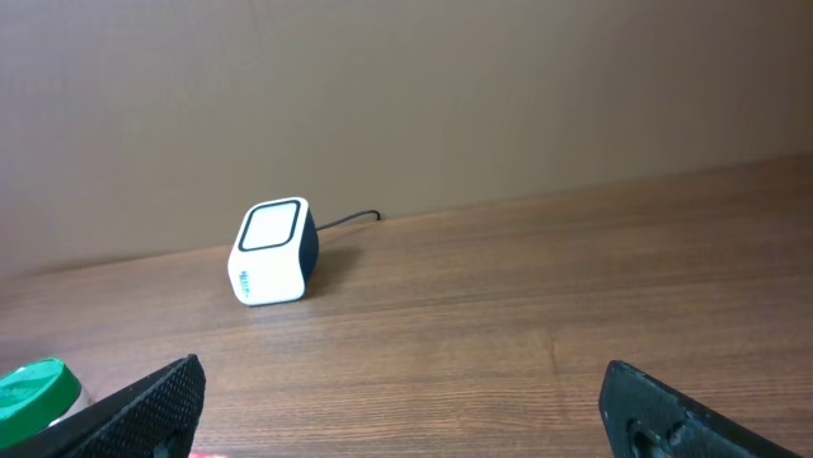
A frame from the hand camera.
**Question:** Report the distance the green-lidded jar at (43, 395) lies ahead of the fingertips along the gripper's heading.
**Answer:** 14.0 centimeters

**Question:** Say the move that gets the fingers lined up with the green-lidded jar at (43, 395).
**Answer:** 25.5 centimeters left and 15.6 centimeters down

